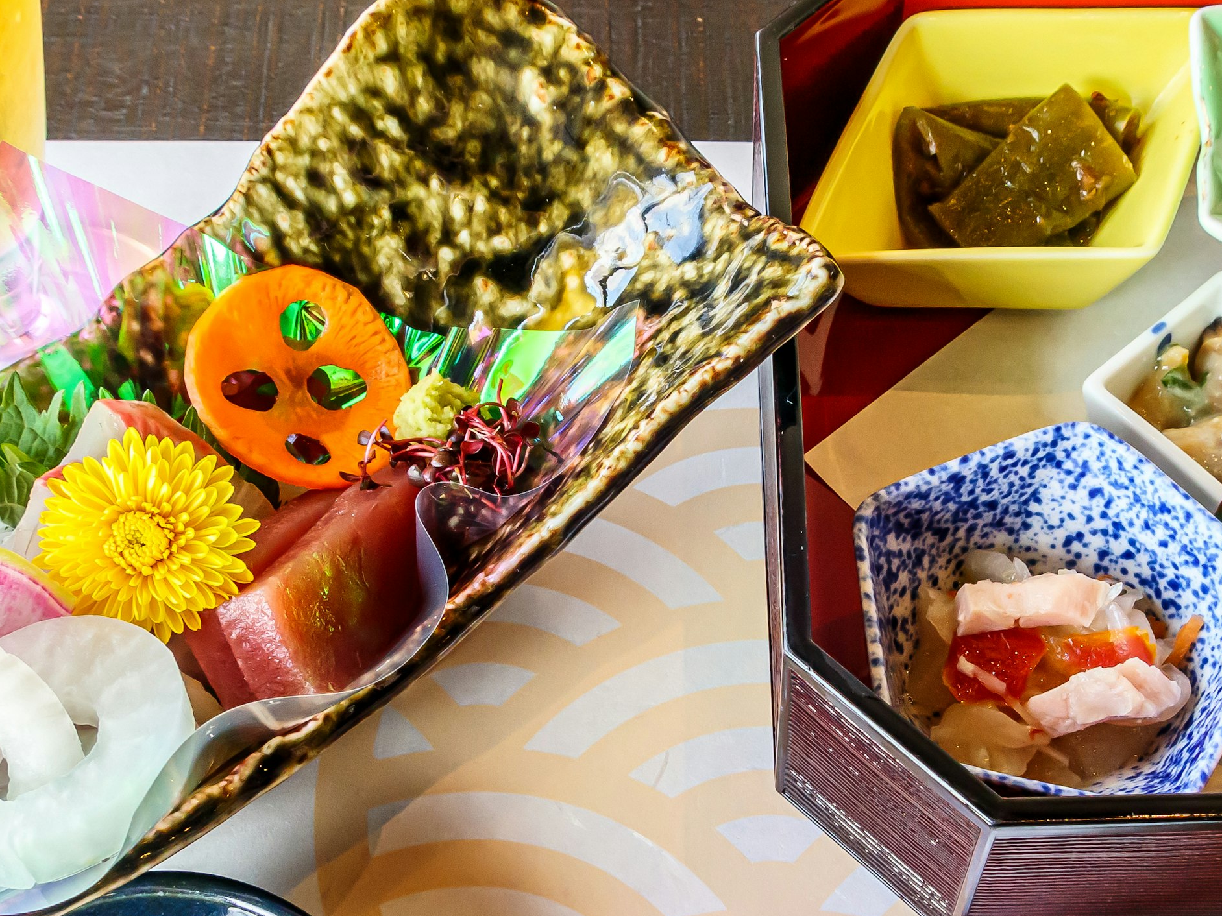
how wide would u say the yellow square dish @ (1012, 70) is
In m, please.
about 0.060 meters

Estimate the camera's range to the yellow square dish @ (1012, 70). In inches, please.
about 12.5 inches

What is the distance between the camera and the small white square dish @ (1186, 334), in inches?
about 11.5 inches

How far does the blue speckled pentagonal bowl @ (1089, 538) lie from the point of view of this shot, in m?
about 0.277 meters

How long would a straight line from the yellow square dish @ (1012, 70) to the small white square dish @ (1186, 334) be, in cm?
about 6.4 centimeters

